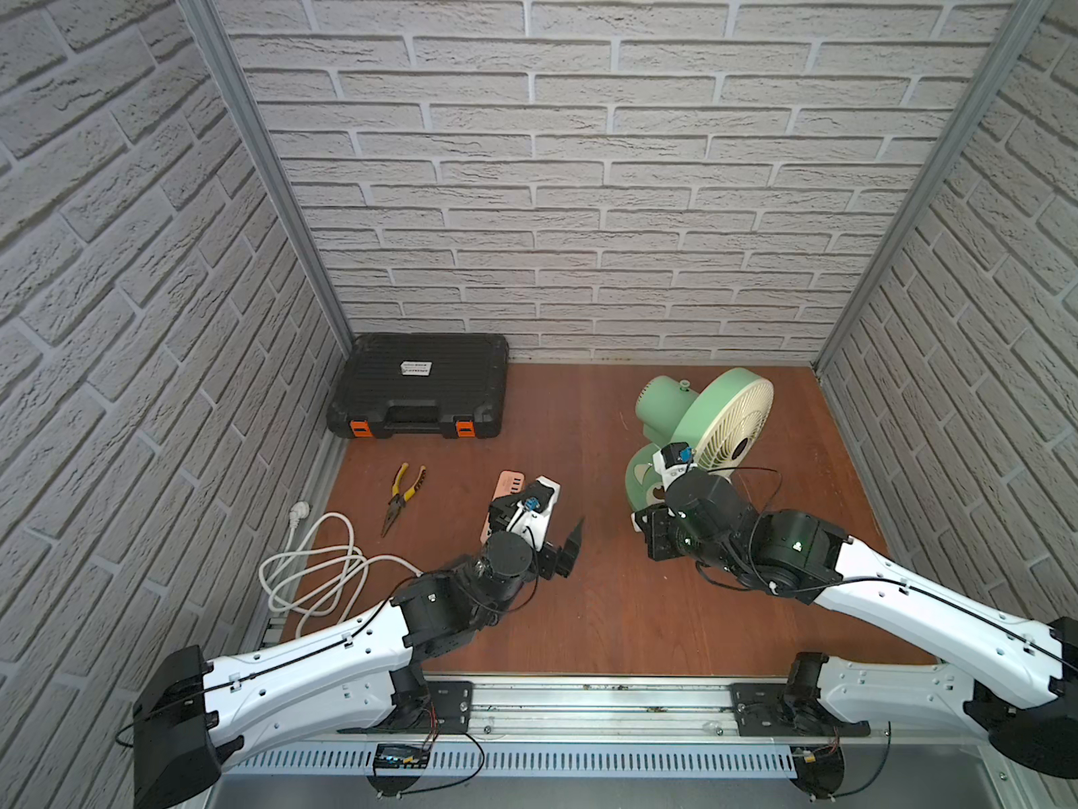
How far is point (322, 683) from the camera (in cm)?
47.9
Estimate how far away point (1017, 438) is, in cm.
72.5
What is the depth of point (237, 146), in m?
0.81
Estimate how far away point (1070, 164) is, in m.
0.65
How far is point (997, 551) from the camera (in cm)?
76.0
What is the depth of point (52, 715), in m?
0.53
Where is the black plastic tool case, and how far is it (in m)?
(420, 383), 1.095 m
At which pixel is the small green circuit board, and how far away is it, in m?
(387, 754), 0.732 m
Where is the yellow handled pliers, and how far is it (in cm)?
(397, 500), 97.5 cm
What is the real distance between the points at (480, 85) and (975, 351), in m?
0.92
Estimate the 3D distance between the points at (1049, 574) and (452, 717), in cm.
87.9
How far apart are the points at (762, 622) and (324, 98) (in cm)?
115.0
